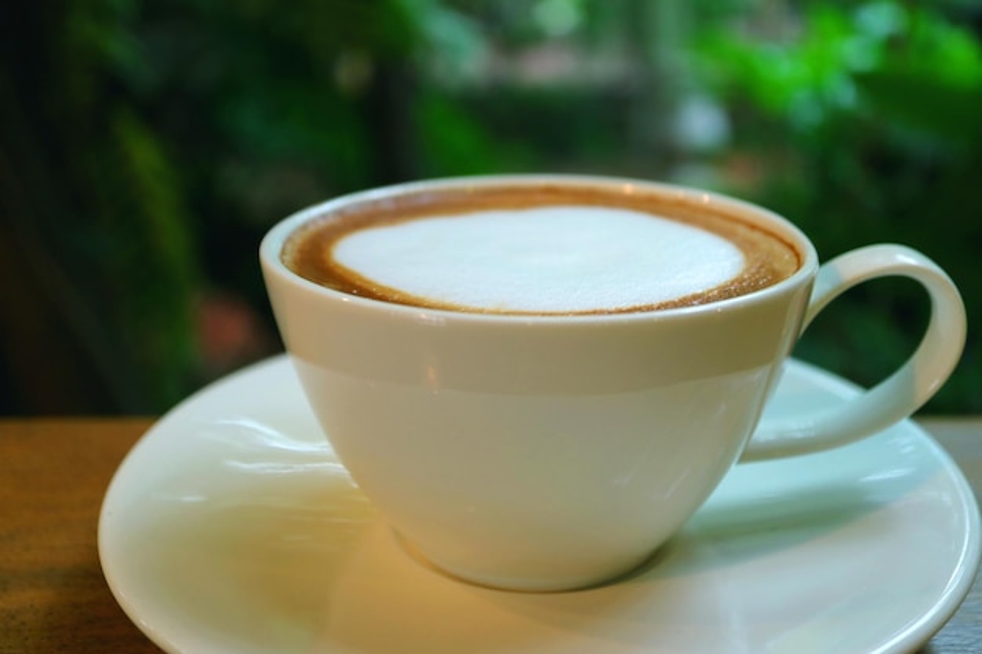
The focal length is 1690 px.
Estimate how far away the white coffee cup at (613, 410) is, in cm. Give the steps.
Edge pixels: (294, 366), (968, 326)
Actual size ≈ 11.3 cm
Size in pixels = √((968 − 294)² + (366 − 326)²) = 675 px
Depth = focal length × actual size / size in pixels = 1690 × 11.3 / 675 = 28.3 cm
